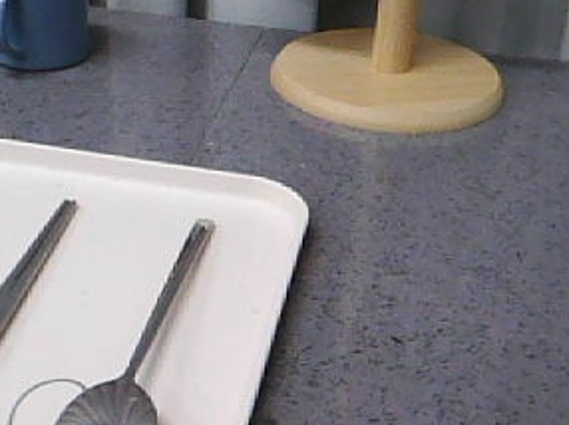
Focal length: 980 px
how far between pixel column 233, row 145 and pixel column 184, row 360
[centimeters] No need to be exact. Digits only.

19

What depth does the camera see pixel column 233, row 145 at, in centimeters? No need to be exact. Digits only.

55

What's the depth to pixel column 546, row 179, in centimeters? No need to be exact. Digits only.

54

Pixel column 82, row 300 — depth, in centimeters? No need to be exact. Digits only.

41

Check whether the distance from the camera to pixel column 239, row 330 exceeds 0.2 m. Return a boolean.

true

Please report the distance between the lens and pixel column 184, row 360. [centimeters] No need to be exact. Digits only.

38

